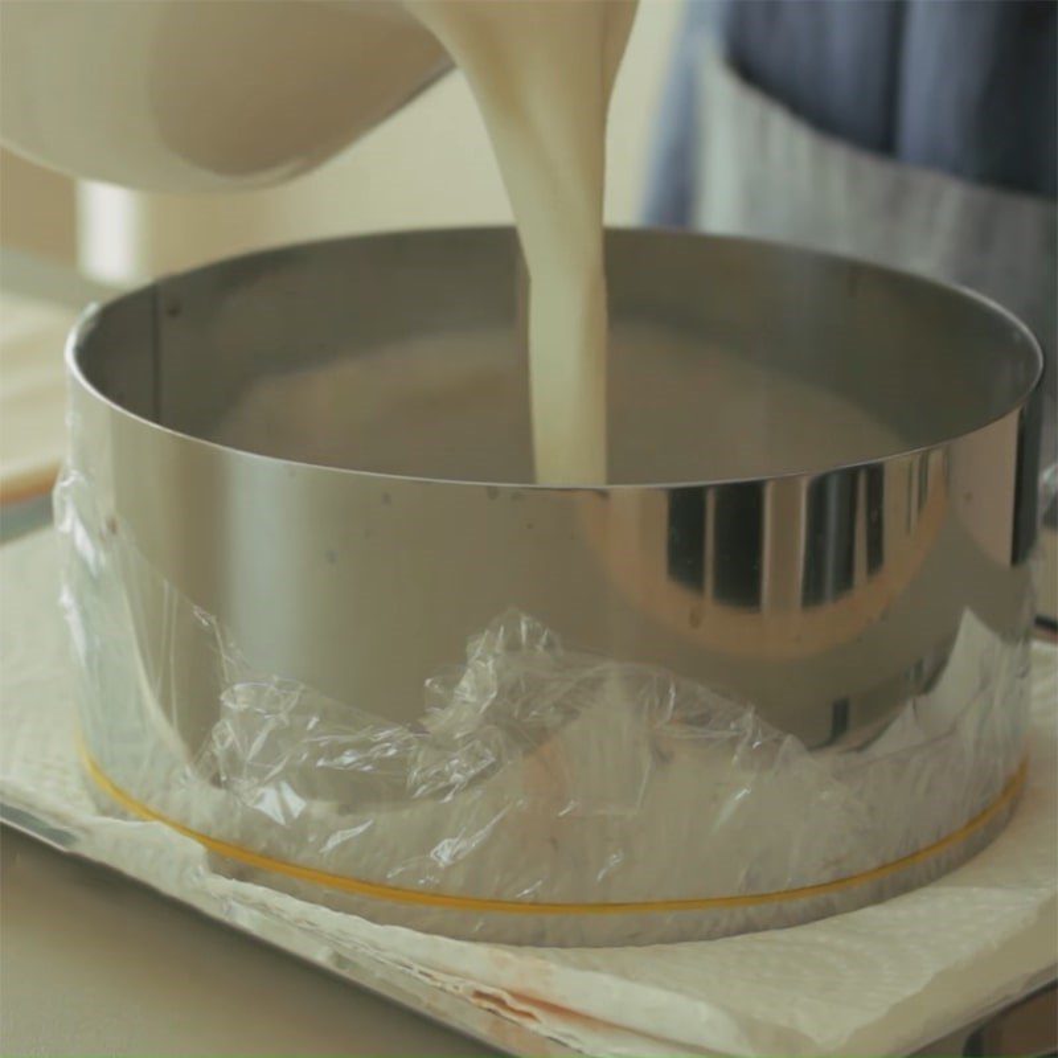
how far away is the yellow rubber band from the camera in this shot Around 0.522 m.
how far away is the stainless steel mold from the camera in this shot Around 0.497 m.
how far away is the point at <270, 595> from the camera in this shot Around 0.515 m.
